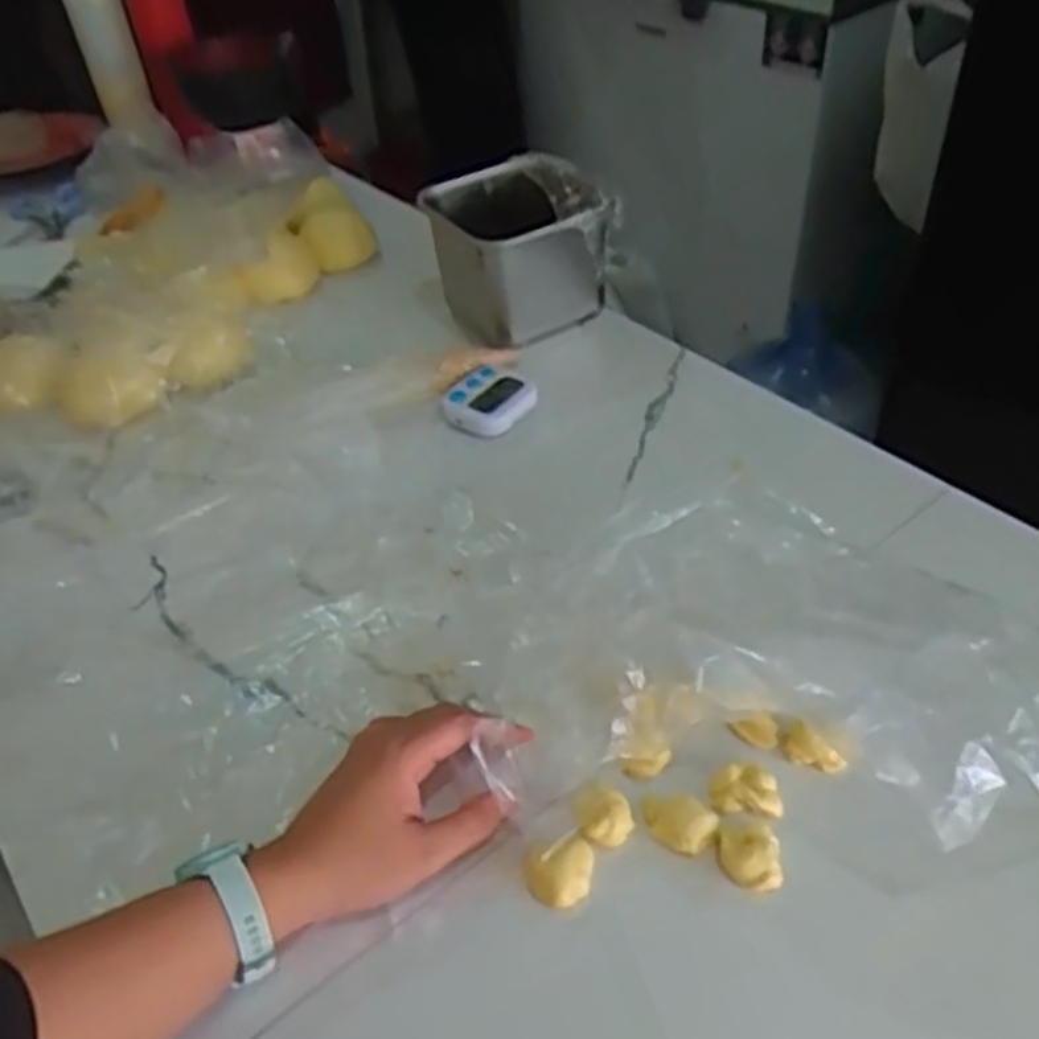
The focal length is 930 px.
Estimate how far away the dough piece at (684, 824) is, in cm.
46.9
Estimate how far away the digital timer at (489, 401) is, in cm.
74.3
